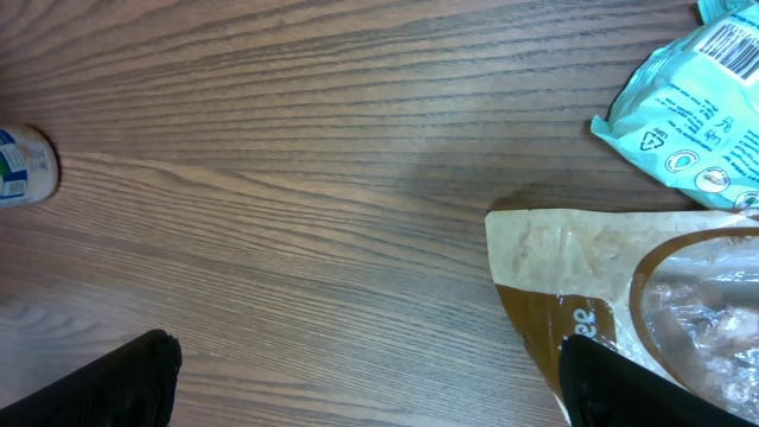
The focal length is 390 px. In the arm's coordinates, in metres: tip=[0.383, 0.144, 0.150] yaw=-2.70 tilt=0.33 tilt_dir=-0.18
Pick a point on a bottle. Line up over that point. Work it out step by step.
Bottle: pixel (27, 154)
Going straight down, the gripper lands at: (445, 211)
Error right in the picture ≈ -0.344 m
Error up in the picture ≈ 0.028 m
Picture right, in the arm's axes = (cos(yaw), sin(yaw)) = (cos(-2.70), sin(-2.70)) = (-0.904, -0.427)
Picture up, in the arm's axes = (-sin(yaw), cos(yaw)) = (0.427, -0.904)
Move = error right × picture right + error up × picture up = -0.344 × (-0.904, -0.427) + 0.028 × (0.427, -0.904) = (0.323, 0.122) m
Target = tip + move = (0.383, 0.144) + (0.323, 0.122) = (0.706, 0.266) m
Length of the move = √(0.323² + 0.122²) = 0.345 m
Lined up already (within 0.02 m)? 0.345 ≥ 0.02, so no
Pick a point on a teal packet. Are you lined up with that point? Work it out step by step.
Teal packet: pixel (681, 126)
Going straight down, the gripper lands at: (445, 211)
Error right in the picture ≈ 0.110 m
Error up in the picture ≈ 0.054 m
Picture right, in the arm's axes = (cos(yaw), sin(yaw)) = (cos(-2.70), sin(-2.70)) = (-0.904, -0.427)
Picture up, in the arm's axes = (-sin(yaw), cos(yaw)) = (0.427, -0.904)
Move = error right × picture right + error up × picture up = 0.110 × (-0.904, -0.427) + 0.054 × (0.427, -0.904) = (-0.076, -0.096) m
Target = tip + move = (0.383, 0.144) + (-0.076, -0.096) = (0.307, 0.048) m
Length of the move = √((-0.076)² + (-0.096)²) = 0.122 m
Lined up (within 0.02 m)? 0.122 ≥ 0.02, so no
